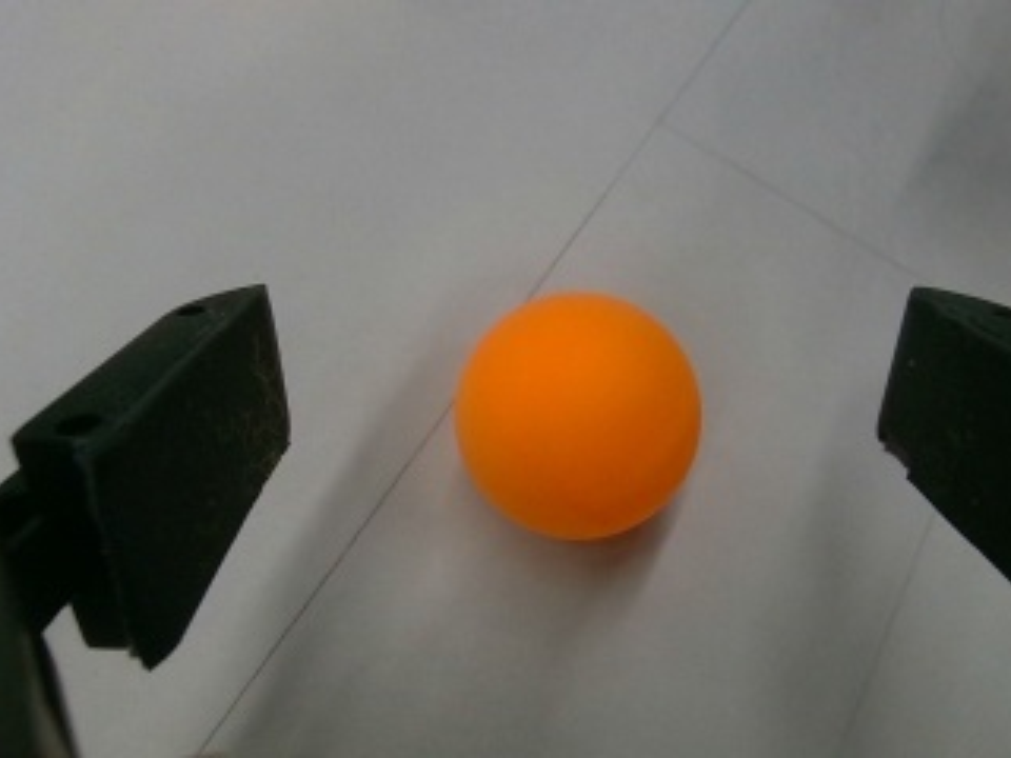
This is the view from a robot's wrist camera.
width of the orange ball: 0.04 metres.
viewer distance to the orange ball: 0.10 metres.
